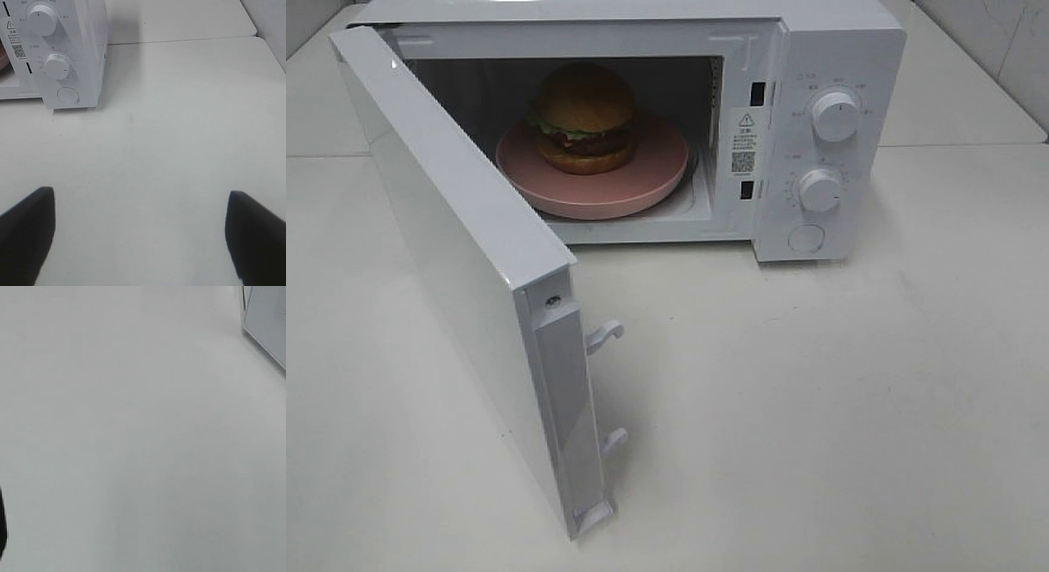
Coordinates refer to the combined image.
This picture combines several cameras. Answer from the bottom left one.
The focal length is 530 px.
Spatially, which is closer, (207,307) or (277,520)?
(277,520)

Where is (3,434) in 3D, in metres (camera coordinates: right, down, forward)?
(-0.103, 0.004, 0.410)

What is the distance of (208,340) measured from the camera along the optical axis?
0.502 m

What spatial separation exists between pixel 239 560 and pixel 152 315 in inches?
10.87

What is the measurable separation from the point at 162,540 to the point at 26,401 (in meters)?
0.166

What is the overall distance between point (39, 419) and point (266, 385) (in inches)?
7.66

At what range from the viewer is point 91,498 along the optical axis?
1.216ft

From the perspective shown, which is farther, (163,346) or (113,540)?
(163,346)

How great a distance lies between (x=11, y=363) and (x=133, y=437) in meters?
0.136

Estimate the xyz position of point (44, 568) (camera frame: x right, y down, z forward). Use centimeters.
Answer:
(-5.9, 8.4, 33.4)

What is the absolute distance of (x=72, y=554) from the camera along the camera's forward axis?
0.341 meters

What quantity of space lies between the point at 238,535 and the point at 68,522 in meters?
0.111

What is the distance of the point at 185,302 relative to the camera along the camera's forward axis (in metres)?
0.548

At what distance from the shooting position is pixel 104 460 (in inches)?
15.51

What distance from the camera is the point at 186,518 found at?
36.0 centimetres

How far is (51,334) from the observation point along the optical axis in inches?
19.67

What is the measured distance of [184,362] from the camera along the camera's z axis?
0.477m

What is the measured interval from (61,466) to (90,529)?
5.8 cm

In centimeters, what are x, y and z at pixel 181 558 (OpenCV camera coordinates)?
(2.4, 8.1, 34.0)

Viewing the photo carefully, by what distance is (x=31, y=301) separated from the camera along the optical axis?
21.17 inches
